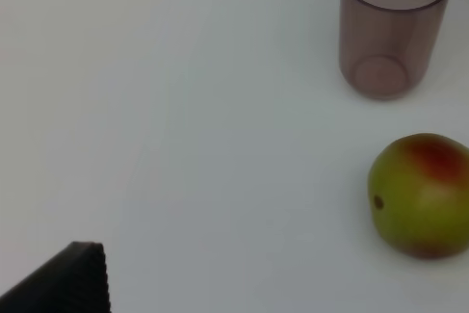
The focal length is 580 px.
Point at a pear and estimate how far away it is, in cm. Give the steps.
Location: (437, 191)
Endpoints: (423, 257), (465, 146)
Size in pixels = √((465 − 423)² + (257 − 146)²) = 119 px
Physical size ≈ 6.7 cm
Depth = focal length × physical size ÷ size in pixels = 580 × 6.7 ÷ 119 = 32.7 cm
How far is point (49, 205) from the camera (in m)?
0.385
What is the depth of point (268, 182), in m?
0.395
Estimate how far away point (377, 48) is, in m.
0.376
